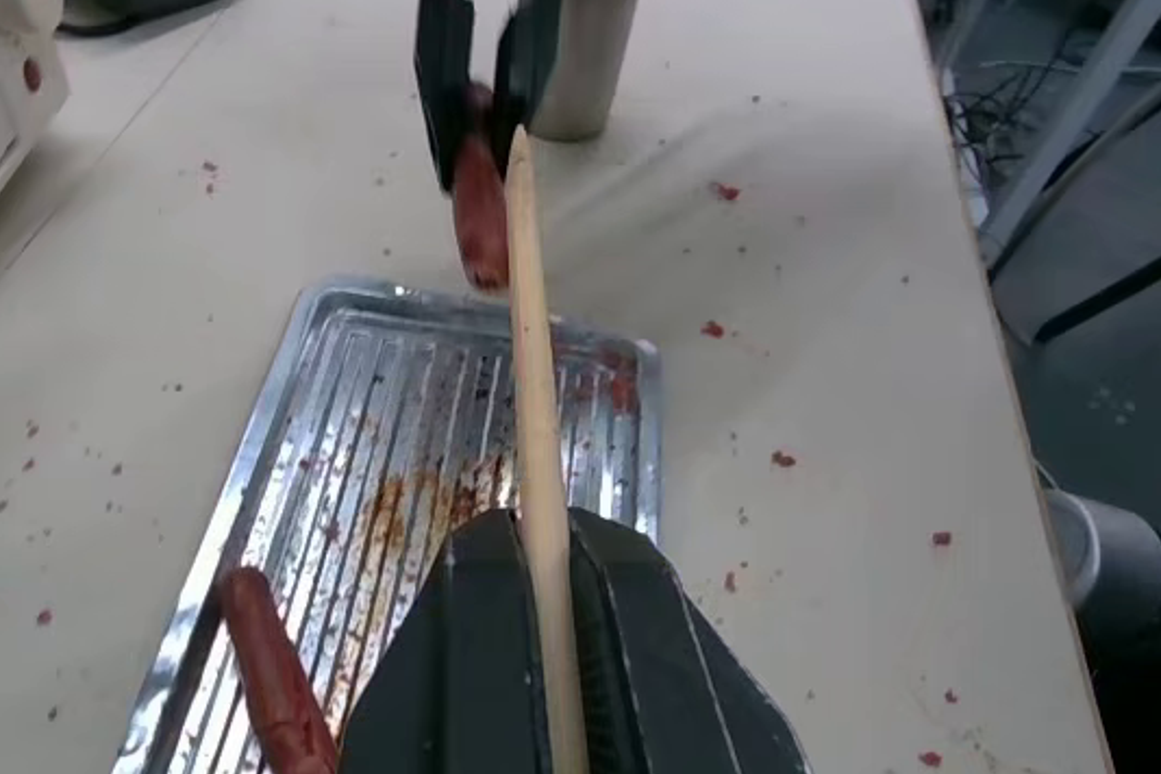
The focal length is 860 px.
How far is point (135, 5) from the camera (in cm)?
46.9
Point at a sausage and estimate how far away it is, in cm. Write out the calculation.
Position in the image: (292, 733)
Opposite edges: (250, 720), (311, 695)
Size in pixels = √((311 − 250)² + (720 − 695)²) = 66 px
Physical size ≈ 1.7 cm
Distance = focal length × physical size ÷ size in pixels = 860 × 1.7 ÷ 66 = 22.2 cm
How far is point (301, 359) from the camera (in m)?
0.315
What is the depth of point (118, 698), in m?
0.237
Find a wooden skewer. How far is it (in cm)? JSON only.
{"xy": [544, 522], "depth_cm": 8.8}
